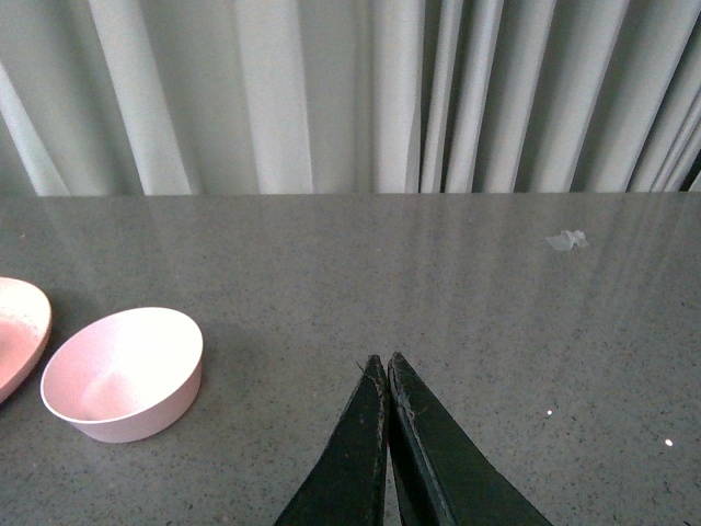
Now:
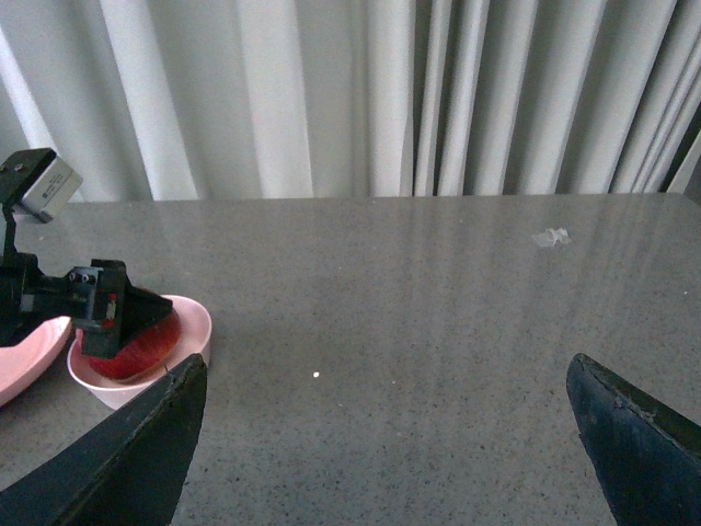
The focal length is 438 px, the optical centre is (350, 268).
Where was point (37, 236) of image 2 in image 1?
[19, 233]
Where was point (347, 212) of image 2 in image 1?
[350, 209]
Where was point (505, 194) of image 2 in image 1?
[517, 192]
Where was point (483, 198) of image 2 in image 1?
[494, 196]
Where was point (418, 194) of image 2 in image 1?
[425, 190]
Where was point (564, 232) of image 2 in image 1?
[581, 235]
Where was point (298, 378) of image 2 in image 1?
[295, 399]
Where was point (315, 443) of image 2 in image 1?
hidden
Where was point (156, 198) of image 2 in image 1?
[146, 193]
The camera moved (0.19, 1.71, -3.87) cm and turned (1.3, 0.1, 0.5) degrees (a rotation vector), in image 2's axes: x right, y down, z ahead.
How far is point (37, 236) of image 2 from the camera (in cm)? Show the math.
Match in image 1: (19, 233)
Lens distortion: small
Corrected for the turn = (19, 233) rotated by (-1.3, -0.1, -0.5) degrees = (18, 246)
Disparity in x = 18 − 37 = -19 px
Pixels from centre = 18 − 350 = -332 px
Depth = (focal length × move right − pixels from centre × move ahead) / disparity = (438 × 0.19 − (-332) × (-3.87)) / (-19) = (83.22 − 1284.84) / (-19) = -1201.62 / (-19) = 63.2 cm
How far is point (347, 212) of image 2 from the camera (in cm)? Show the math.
Match in image 1: (350, 209)
Lens distortion: small
Corrected for the turn = (350, 209) rotated by (-1.3, -0.1, -0.5) degrees = (349, 219)
Disparity in y = 219 − 212 = 7 px, too small to triangulate
Depth by eye ≈ 70.9 cm
